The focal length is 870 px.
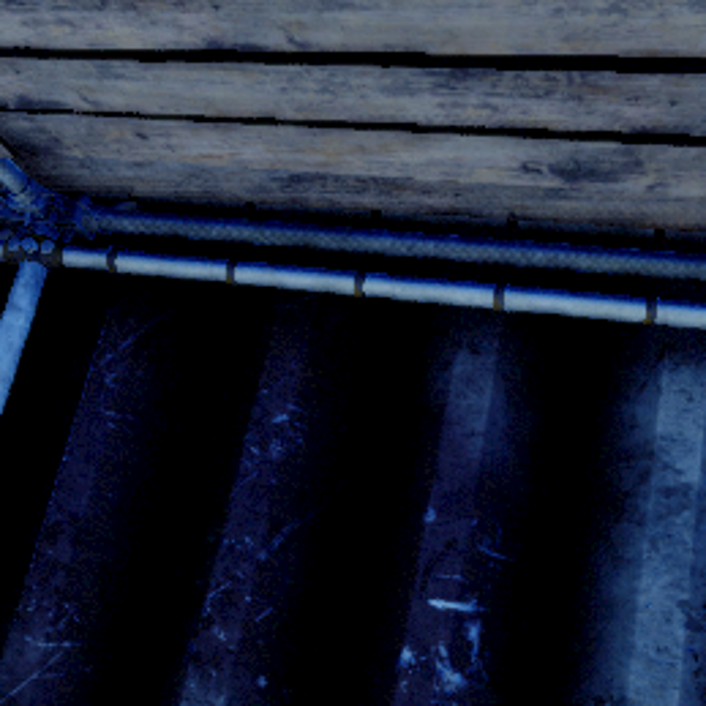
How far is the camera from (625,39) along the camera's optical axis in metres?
1.47

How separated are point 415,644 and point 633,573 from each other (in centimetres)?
52

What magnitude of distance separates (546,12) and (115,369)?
149cm

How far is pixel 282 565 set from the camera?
2157 millimetres

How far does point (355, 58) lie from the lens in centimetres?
168

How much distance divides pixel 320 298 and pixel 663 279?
885 millimetres

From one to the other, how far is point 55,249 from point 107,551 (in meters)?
0.84

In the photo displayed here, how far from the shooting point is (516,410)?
7.18ft

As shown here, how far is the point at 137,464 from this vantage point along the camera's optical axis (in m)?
2.37

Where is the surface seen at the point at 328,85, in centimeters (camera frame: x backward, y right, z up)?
(-174, -5, 52)

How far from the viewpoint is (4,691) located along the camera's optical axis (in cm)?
214

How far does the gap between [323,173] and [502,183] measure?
1.38 ft

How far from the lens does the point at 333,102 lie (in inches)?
70.4

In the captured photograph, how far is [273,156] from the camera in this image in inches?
79.2

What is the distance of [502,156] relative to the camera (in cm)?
182

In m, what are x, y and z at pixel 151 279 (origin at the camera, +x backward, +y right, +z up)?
(-2.50, -0.57, 0.20)

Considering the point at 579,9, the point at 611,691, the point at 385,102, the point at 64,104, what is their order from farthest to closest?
the point at 64,104, the point at 611,691, the point at 385,102, the point at 579,9

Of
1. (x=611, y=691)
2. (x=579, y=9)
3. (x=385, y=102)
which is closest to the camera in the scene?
(x=579, y=9)

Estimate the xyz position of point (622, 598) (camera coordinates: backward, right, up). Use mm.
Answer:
(-1937, 613, -560)

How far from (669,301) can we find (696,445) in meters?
0.34

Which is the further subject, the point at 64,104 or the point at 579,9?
the point at 64,104
